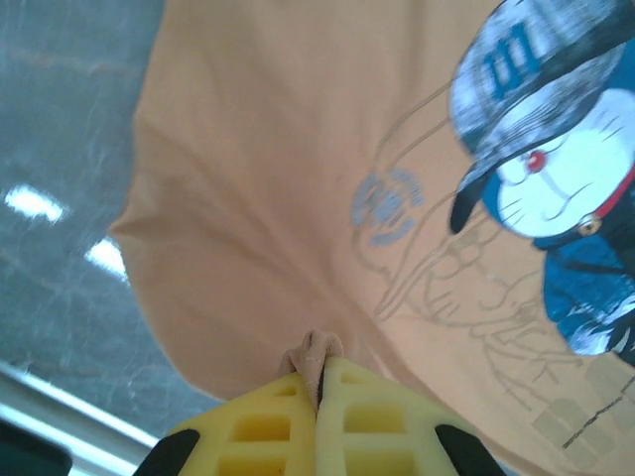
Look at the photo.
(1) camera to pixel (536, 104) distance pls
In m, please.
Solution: 0.235
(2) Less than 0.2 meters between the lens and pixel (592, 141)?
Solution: No.
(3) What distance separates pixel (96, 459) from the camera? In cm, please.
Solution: 23.3
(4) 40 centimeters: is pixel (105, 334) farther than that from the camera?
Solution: No.
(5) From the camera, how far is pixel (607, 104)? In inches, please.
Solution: 9.7
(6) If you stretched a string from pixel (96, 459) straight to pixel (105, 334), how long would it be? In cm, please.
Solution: 8.4
